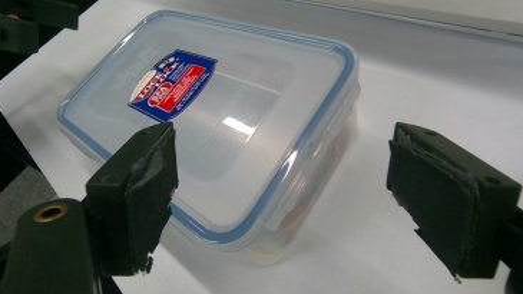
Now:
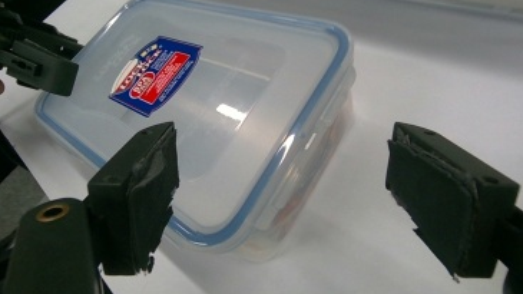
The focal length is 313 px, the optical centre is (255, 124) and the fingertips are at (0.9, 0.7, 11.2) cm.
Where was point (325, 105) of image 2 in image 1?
[332, 117]
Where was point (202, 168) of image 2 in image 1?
[216, 172]
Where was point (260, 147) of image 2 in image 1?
[270, 153]
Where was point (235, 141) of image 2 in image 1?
[247, 148]
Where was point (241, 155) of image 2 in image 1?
[253, 161]
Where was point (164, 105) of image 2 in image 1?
[180, 113]
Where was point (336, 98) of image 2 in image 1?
[341, 111]
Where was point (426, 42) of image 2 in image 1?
[428, 61]
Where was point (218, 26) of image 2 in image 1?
[233, 42]
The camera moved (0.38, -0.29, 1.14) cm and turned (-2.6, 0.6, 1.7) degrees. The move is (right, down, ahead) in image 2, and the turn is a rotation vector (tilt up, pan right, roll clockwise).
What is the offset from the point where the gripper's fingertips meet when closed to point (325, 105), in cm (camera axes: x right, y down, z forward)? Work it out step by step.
Match in image 1: (332, 117)
Lens distortion: small
Without the rotation = (332, 117) rotated by (2.6, -0.6, -1.7) degrees = (328, 101)
Shift in y = 101 - 105 = -4 px, too small to triangulate
Depth by eye: about 13.8 cm
Right of the camera = (x - centre x) * depth / focal length = (325 - 255) * 13.8 / 313 = 3.1 cm
Down from the camera = (y - centre y) * depth / focal length = (105 - 124) * 13.8 / 313 = -0.8 cm
From the fingertips = (right, down, depth) - fingertips = (3.1, -0.8, 13.8) - (0.9, 0.7, 11.2) = (2.2, -1.5, 2.6) cm
If I closed now, would that point be between the fingertips? no
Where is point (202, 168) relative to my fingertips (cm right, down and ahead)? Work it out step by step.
Match in image 1: (216, 172)
Lens distortion: small
Without the rotation = (216, 172) rotated by (2.6, -0.6, -1.7) degrees = (214, 159)
Shift in x = 214 - 202 = 12 px
Pixels from centre = 214 - 255 = -41 px
Depth = (focal length * move right - pixels from centre * move ahead) / shift = (313 * 0.38 - (-41) * 1.14) / 12 = (118.94 - (-46.74)) / 12 = 165.68 / 12 = 13.8 cm
Right of the camera = (x - centre x) * depth / focal length = (202 - 255) * 13.8 / 313 = -2.3 cm
Down from the camera = (y - centre y) * depth / focal length = (168 - 124) * 13.8 / 313 = 1.9 cm
From the fingertips = (right, down, depth) - fingertips = (-2.3, 1.9, 13.8) - (0.9, 0.7, 11.2) = (-3.2, 1.2, 2.6) cm
If I closed now, would that point be between the fingertips? no
